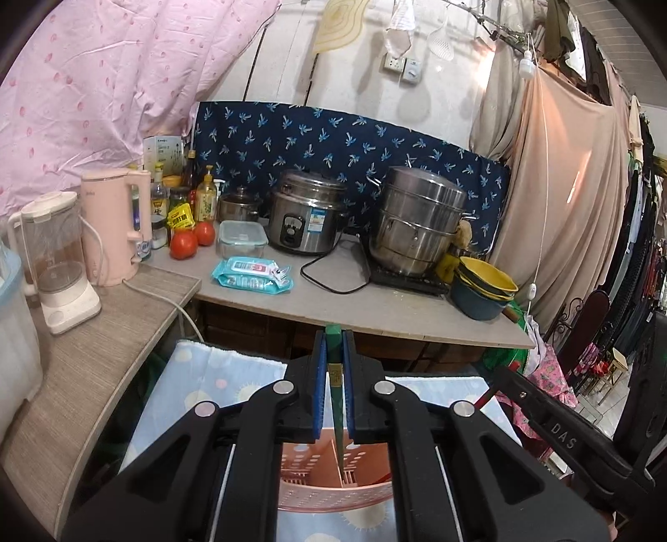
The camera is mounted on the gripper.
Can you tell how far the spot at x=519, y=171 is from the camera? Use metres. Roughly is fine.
approximately 0.86 m
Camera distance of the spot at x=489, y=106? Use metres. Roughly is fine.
approximately 0.87 m
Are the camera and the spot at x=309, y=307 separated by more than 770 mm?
nope
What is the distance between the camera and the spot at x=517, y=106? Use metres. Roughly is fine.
approximately 0.77 m
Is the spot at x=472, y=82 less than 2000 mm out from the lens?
yep
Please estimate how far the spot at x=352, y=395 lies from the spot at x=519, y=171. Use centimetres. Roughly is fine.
approximately 123 cm
